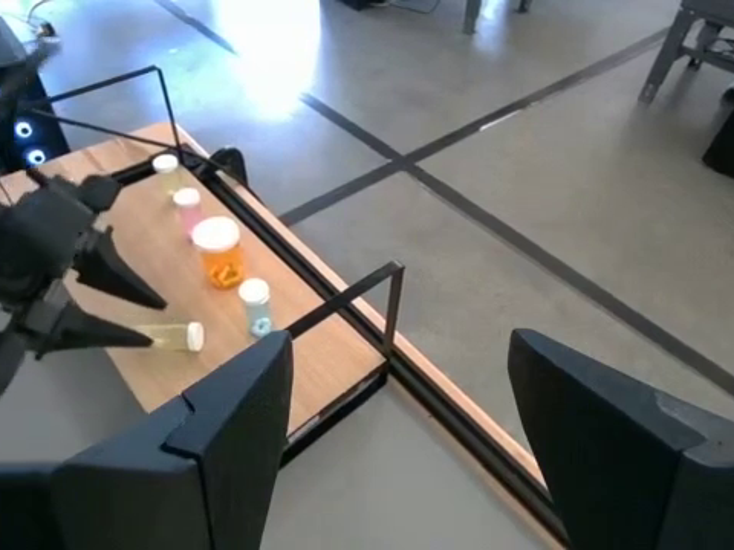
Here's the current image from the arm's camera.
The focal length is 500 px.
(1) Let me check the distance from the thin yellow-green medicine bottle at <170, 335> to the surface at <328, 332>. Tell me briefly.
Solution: ~15.1cm
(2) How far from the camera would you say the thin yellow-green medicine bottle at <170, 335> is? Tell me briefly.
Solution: Around 47.8cm.
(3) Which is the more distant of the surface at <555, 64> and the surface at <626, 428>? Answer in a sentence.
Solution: The surface at <555, 64>, it's more distant.
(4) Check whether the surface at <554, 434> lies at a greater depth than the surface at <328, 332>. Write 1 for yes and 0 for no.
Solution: 0
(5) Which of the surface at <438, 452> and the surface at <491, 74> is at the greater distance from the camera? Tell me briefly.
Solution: The surface at <491, 74>, I'd say.
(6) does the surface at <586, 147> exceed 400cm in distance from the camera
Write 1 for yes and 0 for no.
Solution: 0
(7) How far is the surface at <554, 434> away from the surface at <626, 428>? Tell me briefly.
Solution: Estimated: 2.1cm.
